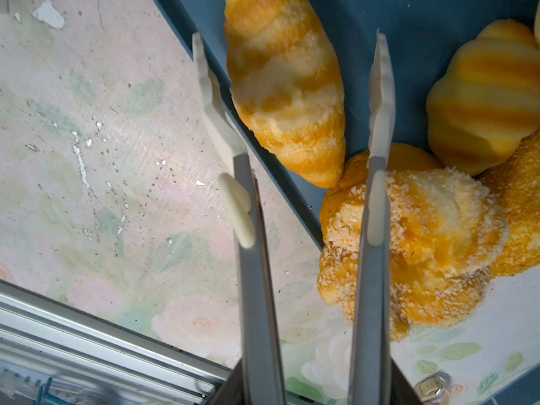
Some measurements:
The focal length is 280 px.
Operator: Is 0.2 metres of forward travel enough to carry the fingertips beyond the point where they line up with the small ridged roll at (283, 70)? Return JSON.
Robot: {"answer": true}
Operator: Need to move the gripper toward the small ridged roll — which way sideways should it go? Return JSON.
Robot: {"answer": "left"}
